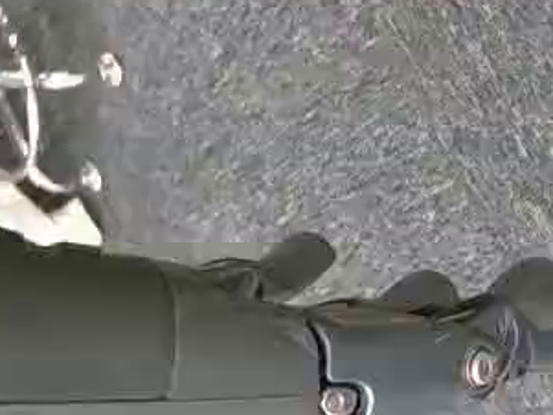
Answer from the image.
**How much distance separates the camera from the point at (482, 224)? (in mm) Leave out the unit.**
754

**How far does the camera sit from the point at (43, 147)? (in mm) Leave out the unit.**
1347

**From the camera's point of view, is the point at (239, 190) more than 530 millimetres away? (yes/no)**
Yes

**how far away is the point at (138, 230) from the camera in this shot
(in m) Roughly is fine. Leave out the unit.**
1.25

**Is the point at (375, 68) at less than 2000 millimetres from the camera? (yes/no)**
Yes

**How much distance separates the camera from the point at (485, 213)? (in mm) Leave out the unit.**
746

